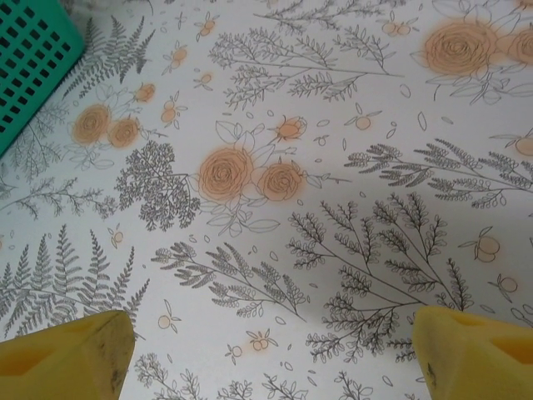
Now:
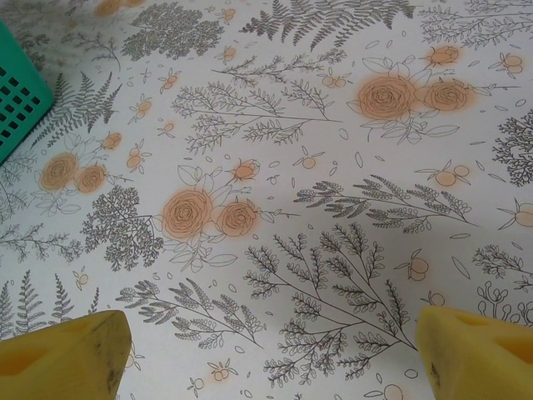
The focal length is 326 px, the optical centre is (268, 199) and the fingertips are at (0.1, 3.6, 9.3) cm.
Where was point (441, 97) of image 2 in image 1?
[530, 47]
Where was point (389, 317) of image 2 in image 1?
[449, 299]
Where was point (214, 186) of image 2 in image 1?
[255, 145]
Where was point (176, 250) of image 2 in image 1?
[214, 212]
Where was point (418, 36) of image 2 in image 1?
out of view
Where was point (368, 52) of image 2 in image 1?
out of view
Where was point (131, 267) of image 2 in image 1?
[166, 227]
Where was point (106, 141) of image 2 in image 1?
[139, 92]
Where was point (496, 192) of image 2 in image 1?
out of view
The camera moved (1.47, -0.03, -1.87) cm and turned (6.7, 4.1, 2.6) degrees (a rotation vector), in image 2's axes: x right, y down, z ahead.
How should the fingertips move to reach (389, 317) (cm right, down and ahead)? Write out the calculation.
Same point in image 1: (449, 299)
Lens distortion: small
Without the rotation = (449, 299) rotated by (-6.7, -4.1, -2.6) degrees = (431, 330)
Disparity in x = 431 - 389 = 42 px
Pixels from centre = 431 - 268 = 163 px
Depth = (focal length · move right - pixels from centre · move ahead) / disparity = (326 · 1.47 - 163 · (-1.87)) / 42 = (479.22 - (-304.81)) / 42 = 784.03 / 42 = 18.7 cm
Right of the camera = (x - centre x) · depth / focal length = (389 - 268) · 18.7 / 326 = 6.9 cm
Down from the camera = (y - centre y) · depth / focal length = (317 - 199) · 18.7 / 326 = 6.8 cm
Offset = (right, down, depth) - fingertips = (6.9, 6.8, 18.7) - (0.1, 3.6, 9.3) = (6.8, 3.2, 9.4) cm
Between the fingers? no
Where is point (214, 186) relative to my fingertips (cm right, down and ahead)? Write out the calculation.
Same point in image 1: (255, 145)
Lens distortion: small
Without the rotation = (255, 145) rotated by (-6.7, -4.1, -2.6) degrees = (230, 185)
Disparity in x = 230 - 214 = 16 px
Pixels from centre = 230 - 268 = -38 px
Depth = (focal length · move right - pixels from centre · move ahead) / disparity = (326 · 1.47 - (-38) · (-1.87)) / 16 = (479.22 - 71.06) / 16 = 408.16 / 16 = 25.5 cm
Right of the camera = (x - centre x) · depth / focal length = (214 - 268) · 25.5 / 326 = -4.2 cm
Down from the camera = (y - centre y) · depth / focal length = (186 - 199) · 25.5 / 326 = -1.0 cm
Offset = (right, down, depth) - fingertips = (-4.2, -1.0, 25.5) - (0.1, 3.6, 9.3) = (-4.3, -4.6, 16.2) cm
Between the fingers? no
